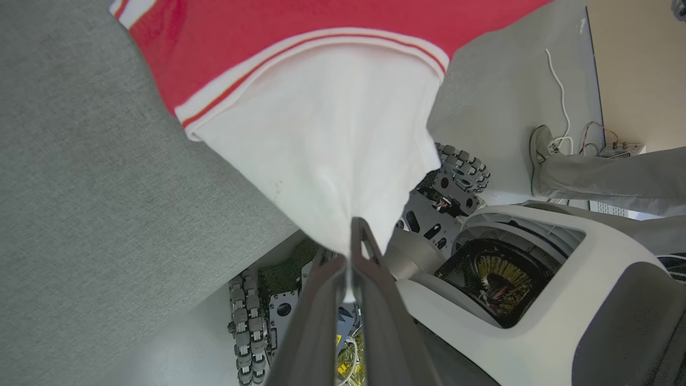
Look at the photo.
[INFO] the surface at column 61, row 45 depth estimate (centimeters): 13.9
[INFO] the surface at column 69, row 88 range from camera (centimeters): 14.4
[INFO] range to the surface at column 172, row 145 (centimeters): 17.2
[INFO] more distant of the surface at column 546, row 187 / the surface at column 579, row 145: surface at column 579, row 145
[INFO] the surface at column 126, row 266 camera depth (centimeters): 15.8
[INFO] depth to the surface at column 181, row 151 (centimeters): 17.3
